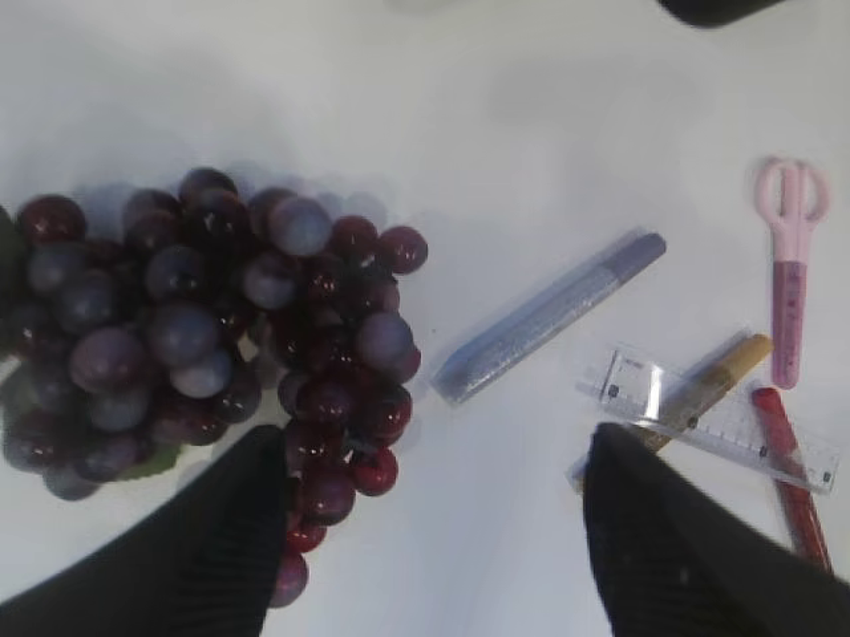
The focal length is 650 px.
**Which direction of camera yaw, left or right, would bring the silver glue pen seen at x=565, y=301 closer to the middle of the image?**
Right.

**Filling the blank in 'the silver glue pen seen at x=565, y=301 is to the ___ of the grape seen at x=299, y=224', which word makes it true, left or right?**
Right.

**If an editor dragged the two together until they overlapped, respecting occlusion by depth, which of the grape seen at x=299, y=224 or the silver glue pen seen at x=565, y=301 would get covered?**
The silver glue pen.

